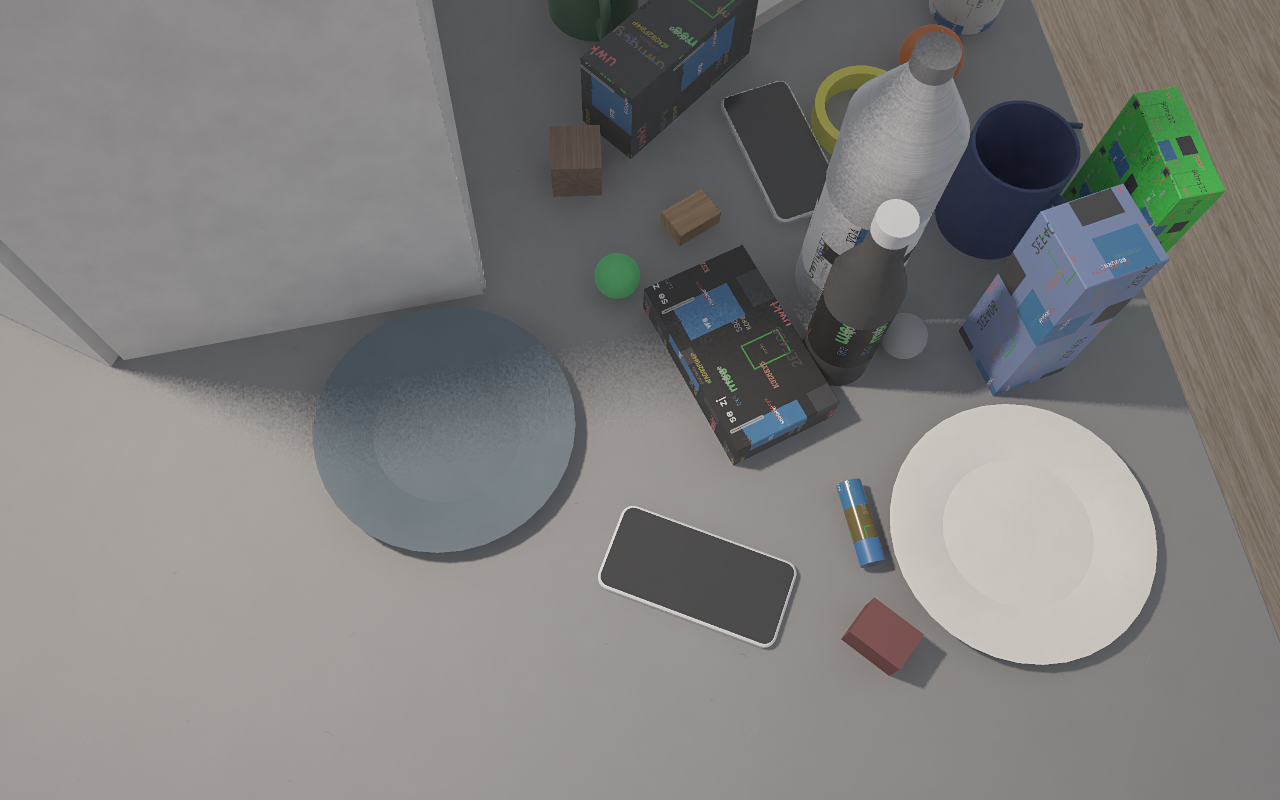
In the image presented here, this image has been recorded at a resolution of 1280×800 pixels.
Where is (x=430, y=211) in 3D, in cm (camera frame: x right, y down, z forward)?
(-15.9, -14.3, 84.9)

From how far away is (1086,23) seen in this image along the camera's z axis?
205.6 centimetres

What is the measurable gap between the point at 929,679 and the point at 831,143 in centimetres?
48.8

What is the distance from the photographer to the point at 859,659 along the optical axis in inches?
34.71

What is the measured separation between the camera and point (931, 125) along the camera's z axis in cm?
74.7

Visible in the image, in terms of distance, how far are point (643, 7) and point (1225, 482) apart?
4.158 ft

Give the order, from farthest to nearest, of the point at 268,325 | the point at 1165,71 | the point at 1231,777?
the point at 1165,71 > the point at 268,325 > the point at 1231,777

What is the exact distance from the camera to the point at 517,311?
0.984m

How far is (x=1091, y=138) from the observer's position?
6.445ft

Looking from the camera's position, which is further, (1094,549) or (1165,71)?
(1165,71)

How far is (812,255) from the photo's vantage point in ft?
3.062

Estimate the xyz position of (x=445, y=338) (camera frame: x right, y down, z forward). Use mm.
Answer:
(-167, -53, 961)

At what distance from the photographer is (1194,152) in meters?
0.858

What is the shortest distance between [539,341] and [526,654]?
0.261m

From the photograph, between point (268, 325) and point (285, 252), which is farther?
point (268, 325)

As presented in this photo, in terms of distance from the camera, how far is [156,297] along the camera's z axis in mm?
877

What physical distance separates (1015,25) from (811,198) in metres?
0.299
